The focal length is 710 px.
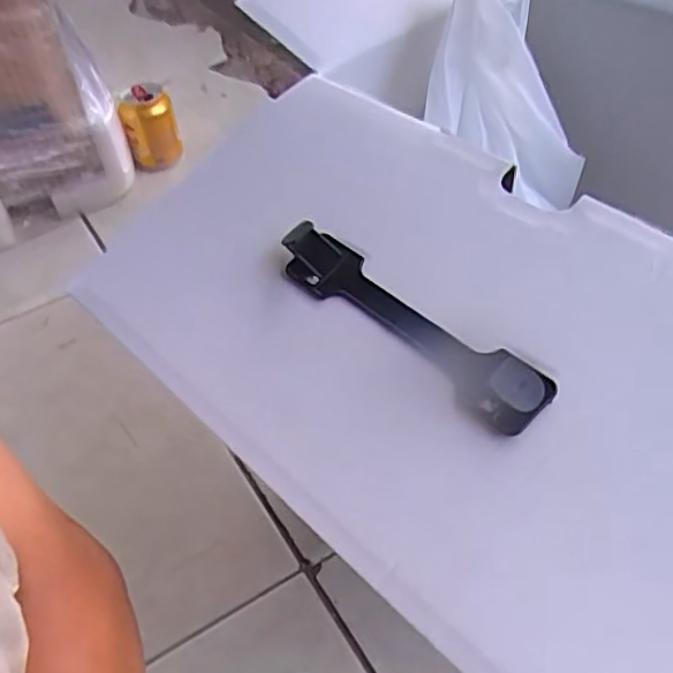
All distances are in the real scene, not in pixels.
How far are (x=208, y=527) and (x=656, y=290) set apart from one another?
0.376 m

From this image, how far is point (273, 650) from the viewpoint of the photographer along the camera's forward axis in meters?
0.475

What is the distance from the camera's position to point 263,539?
1.743 feet

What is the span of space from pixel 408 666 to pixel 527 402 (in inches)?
11.04

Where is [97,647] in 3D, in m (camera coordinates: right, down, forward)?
(-0.093, 0.121, 0.277)

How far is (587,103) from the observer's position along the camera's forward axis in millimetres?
765

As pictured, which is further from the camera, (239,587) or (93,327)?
(93,327)

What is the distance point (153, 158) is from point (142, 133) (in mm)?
32

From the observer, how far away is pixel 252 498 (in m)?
0.554

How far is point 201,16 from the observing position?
3.821 feet

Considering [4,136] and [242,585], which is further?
[4,136]

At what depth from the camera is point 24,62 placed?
0.689m

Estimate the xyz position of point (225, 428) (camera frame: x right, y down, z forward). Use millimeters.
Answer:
(-48, 39, 306)

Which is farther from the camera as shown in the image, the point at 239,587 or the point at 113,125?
the point at 113,125

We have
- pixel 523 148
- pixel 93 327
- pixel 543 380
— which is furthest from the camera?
pixel 93 327

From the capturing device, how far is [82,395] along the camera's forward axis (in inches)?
24.99

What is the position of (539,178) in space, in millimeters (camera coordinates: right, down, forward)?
(151, -118, 526)

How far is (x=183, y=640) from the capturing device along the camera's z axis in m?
0.481

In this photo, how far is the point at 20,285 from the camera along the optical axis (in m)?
0.733

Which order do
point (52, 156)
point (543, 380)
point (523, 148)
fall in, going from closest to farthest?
1. point (543, 380)
2. point (523, 148)
3. point (52, 156)

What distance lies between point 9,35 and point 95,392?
34.7cm

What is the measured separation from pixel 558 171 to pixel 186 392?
0.328 meters

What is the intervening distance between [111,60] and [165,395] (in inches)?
29.16
